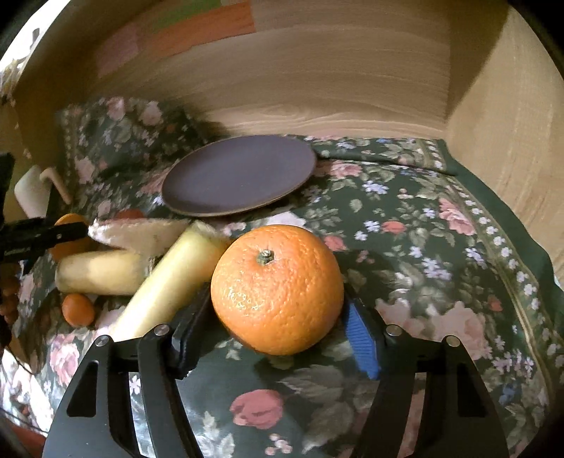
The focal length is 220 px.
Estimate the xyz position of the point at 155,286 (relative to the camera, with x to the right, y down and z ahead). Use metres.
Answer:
(-0.073, 0.032, 0.114)

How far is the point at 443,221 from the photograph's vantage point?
0.177 m

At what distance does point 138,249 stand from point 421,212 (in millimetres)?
256

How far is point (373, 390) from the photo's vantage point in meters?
0.082

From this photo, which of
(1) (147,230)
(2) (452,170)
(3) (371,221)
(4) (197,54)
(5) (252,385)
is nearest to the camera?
(5) (252,385)

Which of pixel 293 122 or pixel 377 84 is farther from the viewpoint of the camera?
pixel 293 122

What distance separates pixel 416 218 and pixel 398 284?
9.0cm

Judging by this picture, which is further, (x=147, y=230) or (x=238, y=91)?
(x=238, y=91)

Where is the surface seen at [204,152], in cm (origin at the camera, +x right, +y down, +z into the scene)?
(-11.1, -12.4, 30.6)

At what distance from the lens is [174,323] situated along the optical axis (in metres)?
0.078

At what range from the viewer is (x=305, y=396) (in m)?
0.089

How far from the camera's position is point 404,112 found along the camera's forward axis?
0.271 meters

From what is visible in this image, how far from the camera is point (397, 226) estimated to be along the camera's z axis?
0.593 feet

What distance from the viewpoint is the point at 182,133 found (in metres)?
0.333

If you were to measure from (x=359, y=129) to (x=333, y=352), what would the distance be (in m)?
0.338

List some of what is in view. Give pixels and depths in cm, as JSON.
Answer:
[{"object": "purple plate", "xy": [240, 174], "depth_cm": 26.8}]

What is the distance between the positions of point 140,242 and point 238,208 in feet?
0.322

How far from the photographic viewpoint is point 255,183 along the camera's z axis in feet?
0.809
